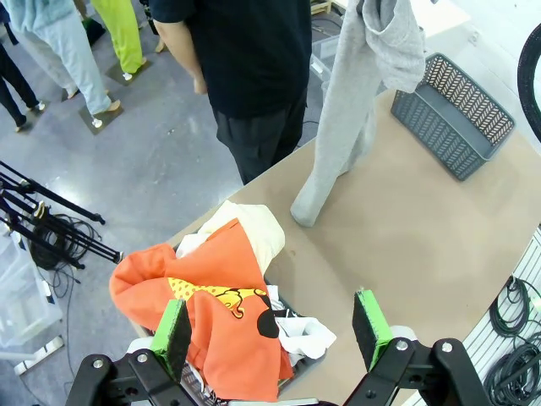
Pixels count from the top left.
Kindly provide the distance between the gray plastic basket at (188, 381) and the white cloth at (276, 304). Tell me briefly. approx 20.3 centimetres
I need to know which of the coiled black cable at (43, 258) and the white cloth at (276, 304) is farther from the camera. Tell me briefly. Farther: the coiled black cable
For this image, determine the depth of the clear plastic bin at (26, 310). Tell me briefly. Roughly 138.6 centimetres.
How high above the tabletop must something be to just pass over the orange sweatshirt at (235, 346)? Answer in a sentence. Its top is 20.4 centimetres up.
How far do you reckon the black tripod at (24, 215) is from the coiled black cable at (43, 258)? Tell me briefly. Straight line: 41.9 centimetres.
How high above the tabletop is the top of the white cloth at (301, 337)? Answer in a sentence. Its top is 15.6 centimetres up.
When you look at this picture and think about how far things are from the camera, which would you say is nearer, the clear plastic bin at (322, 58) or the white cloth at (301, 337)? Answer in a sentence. It's the white cloth.
